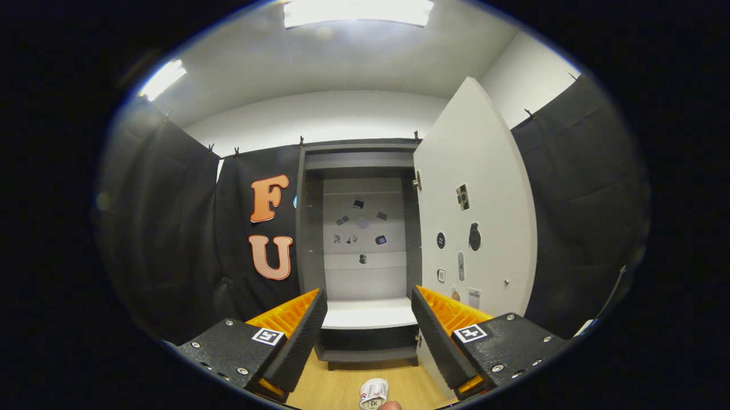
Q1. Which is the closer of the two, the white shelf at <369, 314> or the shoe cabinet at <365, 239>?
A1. It looks like the white shelf is nearer.

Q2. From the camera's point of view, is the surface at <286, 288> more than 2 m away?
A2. No.

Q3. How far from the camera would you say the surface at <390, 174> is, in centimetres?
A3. 70.0 cm.

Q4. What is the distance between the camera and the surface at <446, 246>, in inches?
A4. The camera is 13.7 in from the surface at <446, 246>.

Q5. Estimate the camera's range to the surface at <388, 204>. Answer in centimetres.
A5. About 78.9 cm.

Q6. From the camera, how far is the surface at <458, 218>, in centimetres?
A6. Roughly 30.8 cm from the viewpoint.

